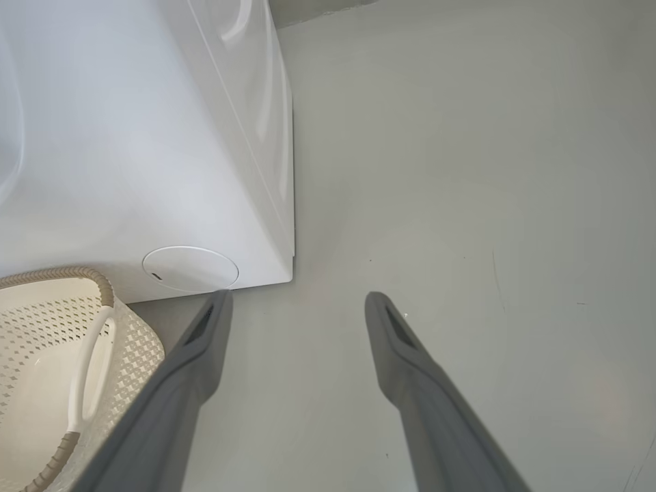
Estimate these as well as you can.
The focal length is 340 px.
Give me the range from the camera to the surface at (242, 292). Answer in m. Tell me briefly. The surface at (242, 292) has a depth from the camera of 0.435 meters.
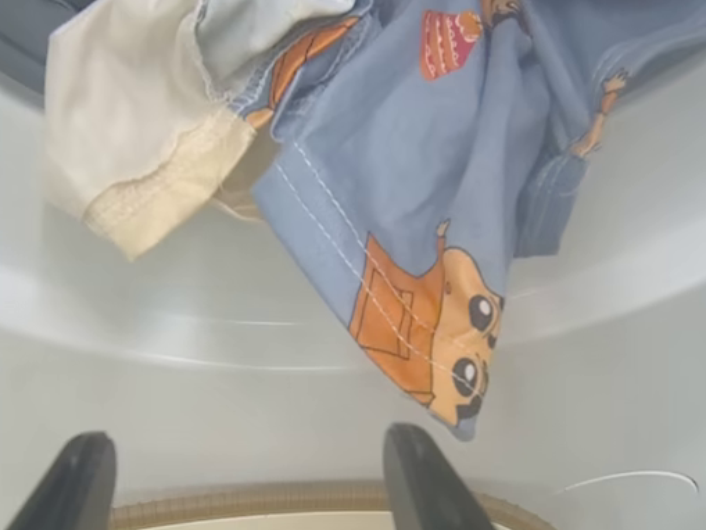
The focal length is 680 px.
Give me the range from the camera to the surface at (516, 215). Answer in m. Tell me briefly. The surface at (516, 215) has a depth from the camera of 0.186 meters.
